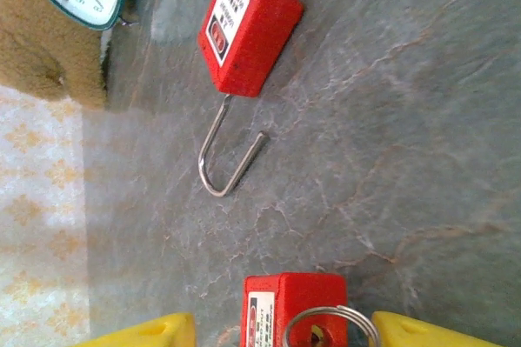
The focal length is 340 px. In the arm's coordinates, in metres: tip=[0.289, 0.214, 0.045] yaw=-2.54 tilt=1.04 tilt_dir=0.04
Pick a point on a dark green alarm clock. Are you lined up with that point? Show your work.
Dark green alarm clock: at (96, 11)
Going straight down, the gripper lands at: (283, 328)
Error right in the picture ≈ -0.297 m
Error up in the picture ≈ 0.225 m
Picture right, in the arm's axes = (cos(yaw), sin(yaw)) = (cos(-2.54), sin(-2.54)) = (-0.824, -0.566)
Picture up, in the arm's axes = (-sin(yaw), cos(yaw)) = (0.566, -0.824)
Move = error right × picture right + error up × picture up = -0.297 × (-0.824, -0.566) + 0.225 × (0.566, -0.824) = (0.372, -0.017) m
New position = tip + move = (0.289, 0.214) + (0.372, -0.017) = (0.661, 0.197) m
Distance to move = √(0.372² + (-0.017)²) = 0.372 m
Lined up (within 0.02 m)? 0.372 ≥ 0.02, so no
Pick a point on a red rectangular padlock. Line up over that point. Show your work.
Red rectangular padlock: at (246, 29)
Going straight down, the gripper lands at: (283, 328)
Error right in the picture ≈ -0.034 m
Error up in the picture ≈ 0.099 m
Picture right, in the arm's axes = (cos(yaw), sin(yaw)) = (cos(-2.54), sin(-2.54)) = (-0.824, -0.566)
Picture up, in the arm's axes = (-sin(yaw), cos(yaw)) = (0.566, -0.824)
Move = error right × picture right + error up × picture up = -0.034 × (-0.824, -0.566) + 0.099 × (0.566, -0.824) = (0.084, -0.062) m
New position = tip + move = (0.289, 0.214) + (0.084, -0.062) = (0.373, 0.152) m
Distance to move = √(0.084² + (-0.062)²) = 0.104 m
Lined up before the move (within 0.02 m)? 0.104 ≥ 0.02, so no
